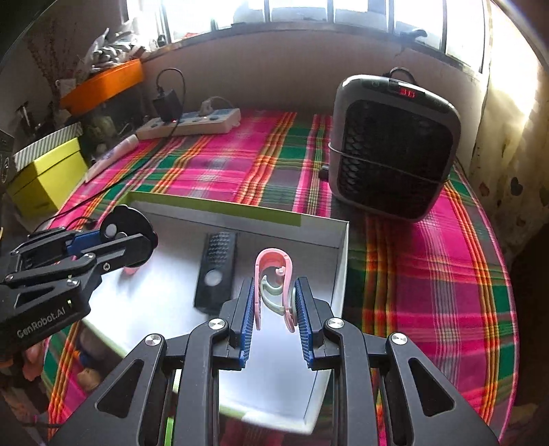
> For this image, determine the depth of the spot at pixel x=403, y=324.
13 centimeters
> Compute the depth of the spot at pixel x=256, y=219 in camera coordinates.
18 centimeters
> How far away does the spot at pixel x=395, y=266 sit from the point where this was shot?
16 centimeters
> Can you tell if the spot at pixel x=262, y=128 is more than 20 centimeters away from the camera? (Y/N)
Y
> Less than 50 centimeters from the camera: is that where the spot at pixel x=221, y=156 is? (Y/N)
Y
